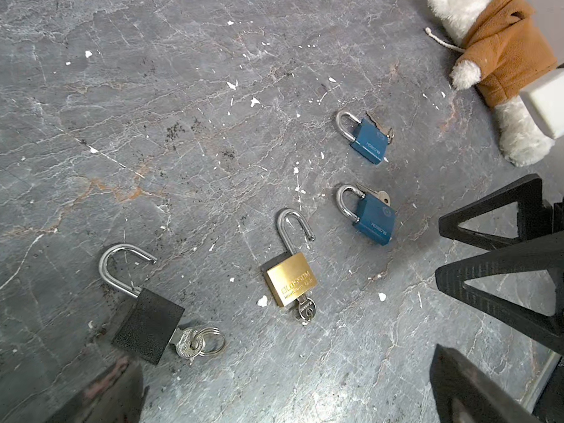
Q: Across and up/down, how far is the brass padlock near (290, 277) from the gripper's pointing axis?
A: right by 0.1 in, then down by 2.5 in
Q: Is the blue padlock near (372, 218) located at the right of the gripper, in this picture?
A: yes
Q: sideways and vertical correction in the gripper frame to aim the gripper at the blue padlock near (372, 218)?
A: right by 3.0 in, then down by 2.1 in
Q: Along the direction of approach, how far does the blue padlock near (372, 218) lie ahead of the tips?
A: 7.1 in
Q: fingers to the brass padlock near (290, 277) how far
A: 5.3 in
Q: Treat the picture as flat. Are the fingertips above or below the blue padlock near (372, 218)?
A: below
